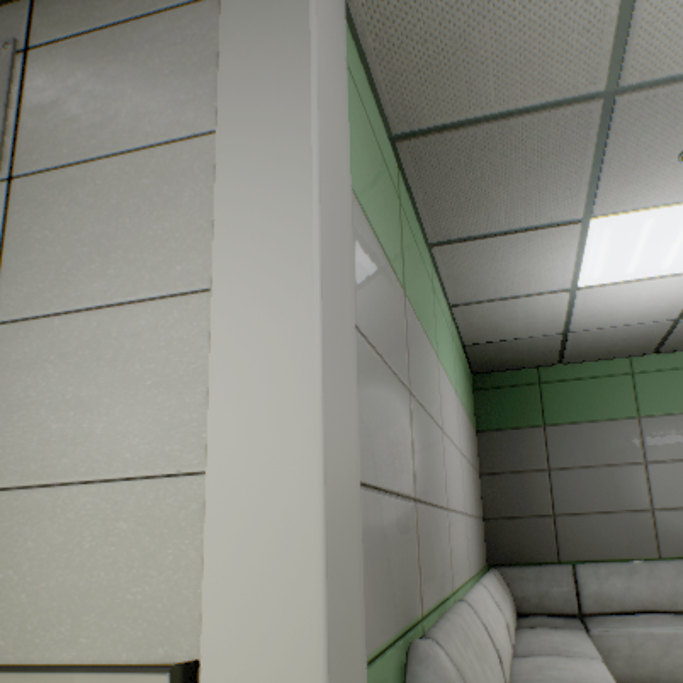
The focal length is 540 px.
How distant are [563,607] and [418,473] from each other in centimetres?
365

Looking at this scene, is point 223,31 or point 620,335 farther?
point 620,335

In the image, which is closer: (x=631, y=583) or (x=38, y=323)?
(x=38, y=323)

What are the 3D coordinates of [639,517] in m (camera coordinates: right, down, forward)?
(3.13, 1.84, 5.19)

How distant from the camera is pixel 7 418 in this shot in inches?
63.0

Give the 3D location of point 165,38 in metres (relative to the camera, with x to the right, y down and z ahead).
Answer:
(-0.52, -0.91, 1.89)

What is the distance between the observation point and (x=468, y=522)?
4.19 metres

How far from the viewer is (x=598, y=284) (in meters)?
4.16

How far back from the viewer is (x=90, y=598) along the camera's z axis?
1332mm

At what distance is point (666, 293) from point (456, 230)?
2118 millimetres

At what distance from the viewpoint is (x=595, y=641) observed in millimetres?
4197

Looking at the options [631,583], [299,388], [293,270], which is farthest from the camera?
[631,583]

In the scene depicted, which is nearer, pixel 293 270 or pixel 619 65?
pixel 293 270

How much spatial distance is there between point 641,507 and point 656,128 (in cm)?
412

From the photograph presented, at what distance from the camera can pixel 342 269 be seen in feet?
5.22

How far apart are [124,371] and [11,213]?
715mm

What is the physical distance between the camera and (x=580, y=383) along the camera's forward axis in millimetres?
5865

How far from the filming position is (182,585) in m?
1.27

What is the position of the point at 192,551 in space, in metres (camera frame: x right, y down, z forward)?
(-0.35, 0.51, 1.29)

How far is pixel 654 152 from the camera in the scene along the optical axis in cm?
277

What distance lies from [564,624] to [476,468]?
1730 millimetres

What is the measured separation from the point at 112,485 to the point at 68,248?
0.73 meters

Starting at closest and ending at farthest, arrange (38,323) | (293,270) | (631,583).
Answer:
(293,270)
(38,323)
(631,583)
